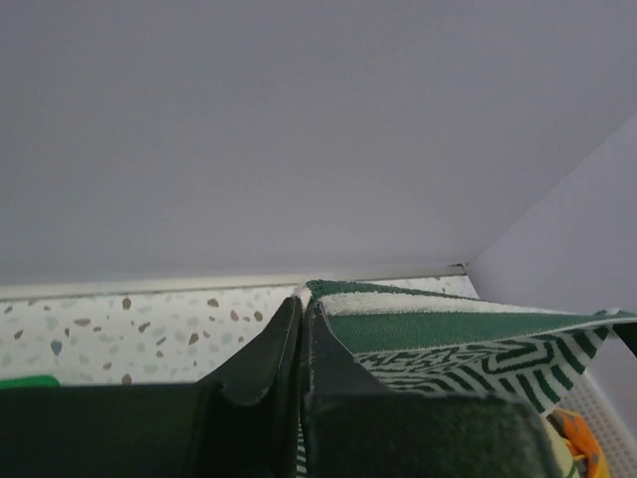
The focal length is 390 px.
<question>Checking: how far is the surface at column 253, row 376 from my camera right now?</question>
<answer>About 77 millimetres.</answer>
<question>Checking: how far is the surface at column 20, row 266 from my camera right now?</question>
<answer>About 535 millimetres.</answer>
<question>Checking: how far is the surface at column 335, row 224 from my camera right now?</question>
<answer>About 669 millimetres.</answer>
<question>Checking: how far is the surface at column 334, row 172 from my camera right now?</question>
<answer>About 560 millimetres.</answer>
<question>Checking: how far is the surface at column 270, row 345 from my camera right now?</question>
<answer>About 96 millimetres.</answer>
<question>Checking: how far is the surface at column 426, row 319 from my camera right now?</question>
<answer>About 186 millimetres.</answer>
